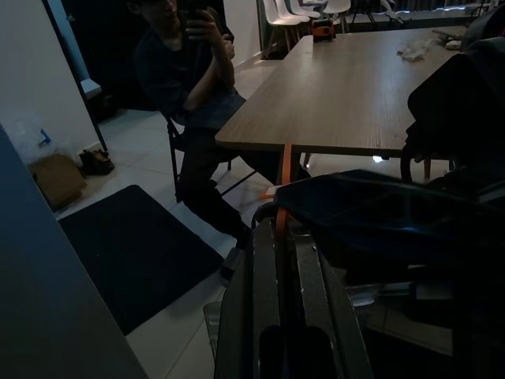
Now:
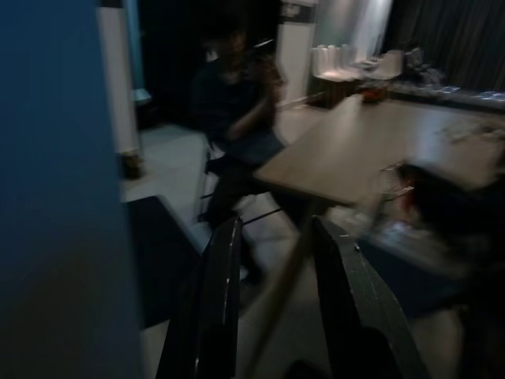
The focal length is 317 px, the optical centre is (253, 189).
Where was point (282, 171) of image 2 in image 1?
[244, 129]
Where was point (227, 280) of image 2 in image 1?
on the gripper
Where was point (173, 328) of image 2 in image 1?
on the gripper
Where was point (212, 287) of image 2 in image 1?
on the gripper
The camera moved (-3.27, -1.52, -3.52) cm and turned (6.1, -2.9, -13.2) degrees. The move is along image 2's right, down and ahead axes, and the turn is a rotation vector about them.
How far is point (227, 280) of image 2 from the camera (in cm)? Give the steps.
Same point in image 1: it moves with the camera, so can't triangulate
Depth ≈ 7.8 cm
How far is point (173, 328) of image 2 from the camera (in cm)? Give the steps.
Same point in image 1: it moves with the camera, so can't triangulate
Depth ≈ 6.9 cm
